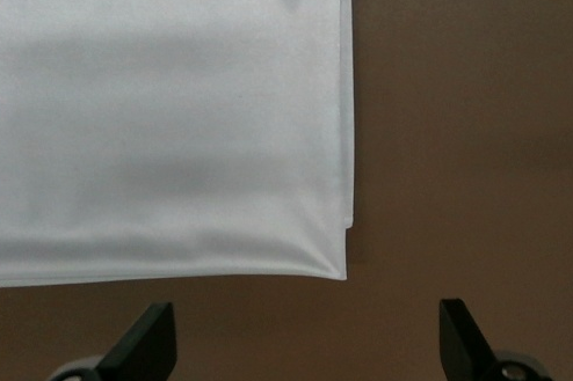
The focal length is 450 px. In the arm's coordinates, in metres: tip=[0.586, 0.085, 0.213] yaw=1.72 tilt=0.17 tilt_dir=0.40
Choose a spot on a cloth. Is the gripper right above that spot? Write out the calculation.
Cloth: pixel (158, 79)
Going straight down, the gripper lands at: (310, 146)
Gap right in the picture ~ -0.114 m
Gap up in the picture ~ 0.057 m
Picture right, in the arm's axes = (cos(yaw), sin(yaw)) = (cos(1.72), sin(1.72)) = (-0.149, 0.989)
Picture up, in the arm's axes = (-sin(yaw), cos(yaw)) = (-0.989, -0.149)
Move = gap right * picture right + gap up * picture up = -0.114 * (-0.149, 0.989) + 0.057 * (-0.989, -0.149) = (-0.039, -0.121) m
Target = tip + move = (0.586, 0.085) + (-0.039, -0.121) = (0.547, -0.036) m
Distance to move = sqrt((-0.039)**2 + (-0.121)**2) = 0.127 m
Lined up (within 0.02 m)? 0.127 >= 0.02, so no
